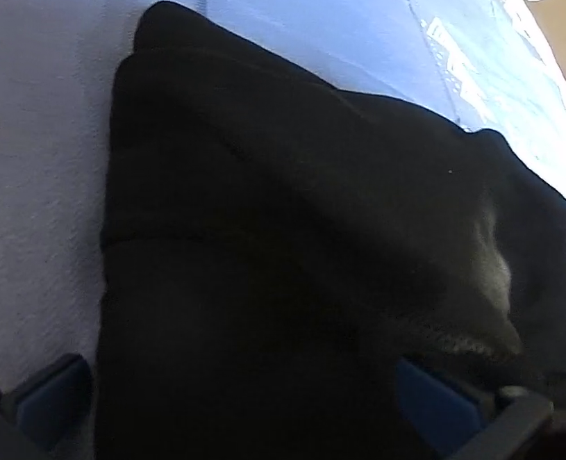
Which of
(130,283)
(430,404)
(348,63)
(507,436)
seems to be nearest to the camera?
(507,436)

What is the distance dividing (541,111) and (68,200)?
685 millimetres

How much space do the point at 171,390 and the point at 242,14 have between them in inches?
9.21

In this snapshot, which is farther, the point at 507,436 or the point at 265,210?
the point at 265,210

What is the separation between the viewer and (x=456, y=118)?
0.44m

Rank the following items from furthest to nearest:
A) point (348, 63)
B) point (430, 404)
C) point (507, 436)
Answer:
point (348, 63) > point (430, 404) > point (507, 436)

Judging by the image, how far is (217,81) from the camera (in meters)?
0.17

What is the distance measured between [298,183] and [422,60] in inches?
13.72

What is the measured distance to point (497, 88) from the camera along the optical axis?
22.45 inches

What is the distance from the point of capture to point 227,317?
147mm

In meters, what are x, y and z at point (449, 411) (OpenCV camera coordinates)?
(0.038, 0.040, 0.106)

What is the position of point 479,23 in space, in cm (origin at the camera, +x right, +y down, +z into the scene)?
(27.8, -28.8, 64.8)

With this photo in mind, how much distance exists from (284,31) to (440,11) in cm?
33.6

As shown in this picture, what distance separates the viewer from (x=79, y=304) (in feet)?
0.49

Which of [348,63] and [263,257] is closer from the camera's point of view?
[263,257]

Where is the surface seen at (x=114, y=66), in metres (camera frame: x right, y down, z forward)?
(-0.071, -0.070, 0.206)

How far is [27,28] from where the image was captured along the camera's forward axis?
18.3 cm

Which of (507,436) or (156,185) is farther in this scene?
(156,185)

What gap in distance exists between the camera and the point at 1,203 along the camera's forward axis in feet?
0.48

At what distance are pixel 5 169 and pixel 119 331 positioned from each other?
67mm

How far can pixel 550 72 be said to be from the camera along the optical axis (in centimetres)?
81.9

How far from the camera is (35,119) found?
16.9cm

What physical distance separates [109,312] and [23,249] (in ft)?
0.11
